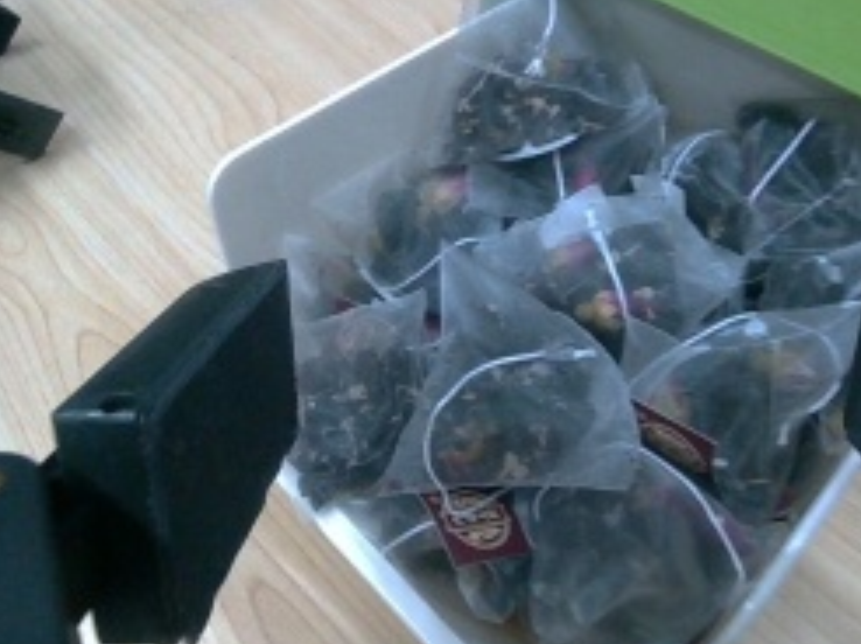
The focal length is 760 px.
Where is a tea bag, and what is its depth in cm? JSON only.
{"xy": [358, 344], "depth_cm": 18.5}
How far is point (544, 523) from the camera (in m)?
0.156
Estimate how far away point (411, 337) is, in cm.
17.9
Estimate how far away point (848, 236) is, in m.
0.173
